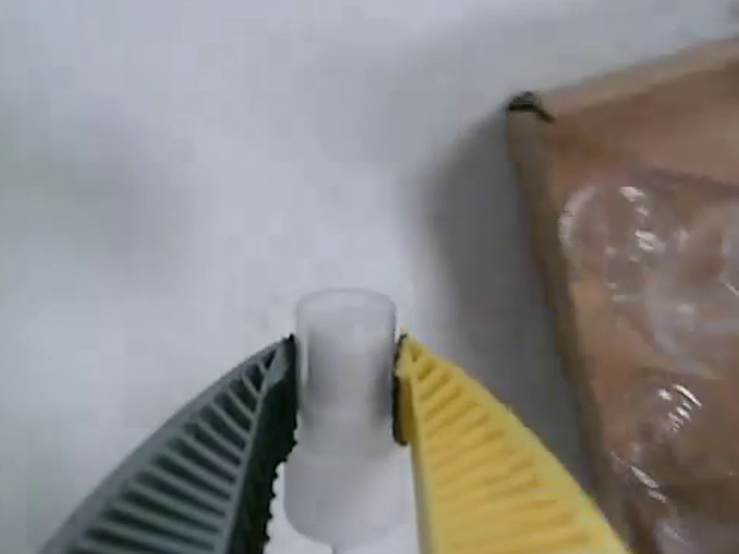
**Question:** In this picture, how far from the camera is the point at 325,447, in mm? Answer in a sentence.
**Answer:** The point at 325,447 sits 134 millimetres from the camera.

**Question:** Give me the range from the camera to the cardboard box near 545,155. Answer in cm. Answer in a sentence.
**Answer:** From where the picture was taken, the cardboard box near 545,155 is about 20.6 centimetres away.

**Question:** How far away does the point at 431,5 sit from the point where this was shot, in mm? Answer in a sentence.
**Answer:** Relative to the camera, the point at 431,5 sits at a depth of 214 millimetres.

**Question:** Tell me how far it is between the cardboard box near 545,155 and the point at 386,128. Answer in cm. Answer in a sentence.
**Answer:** The straight-line distance between the cardboard box near 545,155 and the point at 386,128 is 5.2 centimetres.

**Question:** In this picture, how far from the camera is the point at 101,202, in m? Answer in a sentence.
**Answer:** The distance between the lens and the point at 101,202 is 0.231 metres.

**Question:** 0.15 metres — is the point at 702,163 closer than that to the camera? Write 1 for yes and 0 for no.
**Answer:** 0

